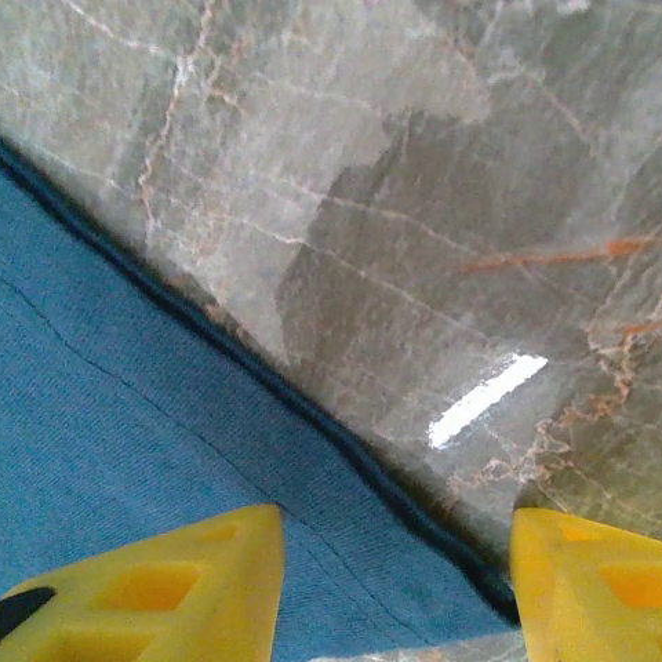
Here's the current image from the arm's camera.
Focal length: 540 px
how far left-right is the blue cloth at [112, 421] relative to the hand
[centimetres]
left by 4.9 centimetres

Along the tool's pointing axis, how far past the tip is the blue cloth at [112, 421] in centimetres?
0.7 centimetres

